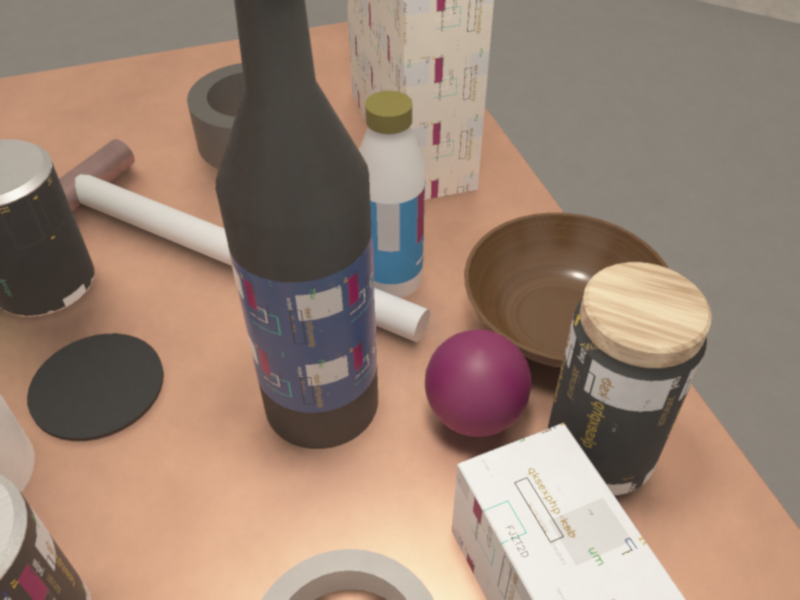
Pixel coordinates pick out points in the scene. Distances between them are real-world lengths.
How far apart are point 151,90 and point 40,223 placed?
1.013 feet

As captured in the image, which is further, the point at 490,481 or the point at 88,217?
the point at 88,217

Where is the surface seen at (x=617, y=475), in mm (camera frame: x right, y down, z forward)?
(125, 101, 448)

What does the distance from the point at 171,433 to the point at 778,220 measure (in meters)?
1.622

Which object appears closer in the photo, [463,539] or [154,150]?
[463,539]

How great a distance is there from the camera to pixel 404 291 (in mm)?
582

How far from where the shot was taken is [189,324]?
568 mm

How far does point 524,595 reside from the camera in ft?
1.186

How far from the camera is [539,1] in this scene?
2494 mm

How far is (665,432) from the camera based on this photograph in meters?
0.428

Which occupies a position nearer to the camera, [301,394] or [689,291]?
[689,291]

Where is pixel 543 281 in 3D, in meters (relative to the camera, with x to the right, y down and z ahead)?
(0.109, -0.014, 0.590)

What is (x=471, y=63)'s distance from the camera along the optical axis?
582 millimetres

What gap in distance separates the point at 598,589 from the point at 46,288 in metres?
0.420

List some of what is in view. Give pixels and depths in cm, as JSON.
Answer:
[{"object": "bowl", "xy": [544, 276], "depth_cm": 59.1}, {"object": "ball", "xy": [477, 383], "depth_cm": 45.5}]

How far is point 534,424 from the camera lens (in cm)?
50.6

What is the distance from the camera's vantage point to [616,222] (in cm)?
175.0

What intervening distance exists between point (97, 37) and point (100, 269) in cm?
201.7
